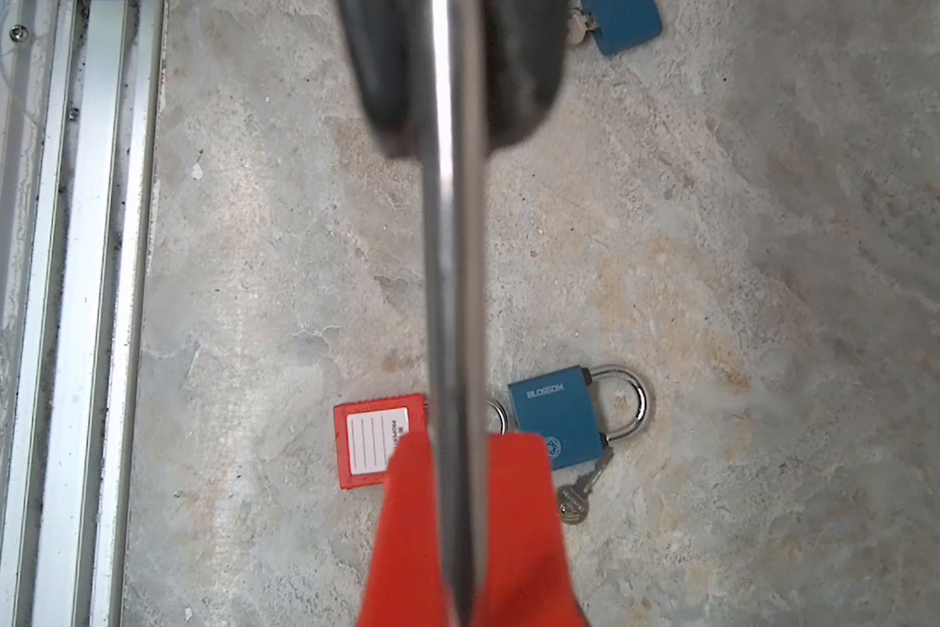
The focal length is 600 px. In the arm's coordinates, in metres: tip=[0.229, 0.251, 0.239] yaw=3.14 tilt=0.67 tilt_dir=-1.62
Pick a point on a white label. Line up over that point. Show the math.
White label: at (374, 428)
Where the gripper would land: (447, 622)
Gap right in the picture ≈ -0.029 m
Gap up in the picture ≈ 0.022 m
Picture right, in the arm's axes = (cos(yaw), sin(yaw)) = (cos(3.14), sin(3.14)) = (-1.000, 0.002)
Picture up, in the arm's axes = (-sin(yaw), cos(yaw)) = (-0.002, -1.000)
Move = gap right × picture right + gap up × picture up = -0.029 × (-1.000, 0.002) + 0.022 × (-0.002, -1.000) = (0.029, -0.022) m
New position = tip + move = (0.229, 0.251) + (0.029, -0.022) = (0.258, 0.229) m
Distance to move = √(0.029² + (-0.022)²) = 0.036 m
Already lined up (within 0.02 m)? 0.036 ≥ 0.02, so no
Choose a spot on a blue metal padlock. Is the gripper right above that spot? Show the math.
Blue metal padlock: at (620, 13)
Where the gripper would land: (447, 622)
Gap right in the picture ≈ 0.105 m
Gap up in the picture ≈ 0.231 m
Picture right, in the arm's axes = (cos(yaw), sin(yaw)) = (cos(3.14), sin(3.14)) = (-1.000, 0.002)
Picture up, in the arm's axes = (-sin(yaw), cos(yaw)) = (-0.002, -1.000)
Move = gap right × picture right + gap up × picture up = 0.105 × (-1.000, 0.002) + 0.231 × (-0.002, -1.000) = (-0.105, -0.231) m
New position = tip + move = (0.229, 0.251) + (-0.105, -0.231) = (0.124, 0.020) m
Distance to move = √((-0.105)² + (-0.231)²) = 0.254 m
Lined up (within 0.02 m)? 0.254 ≥ 0.02, so no
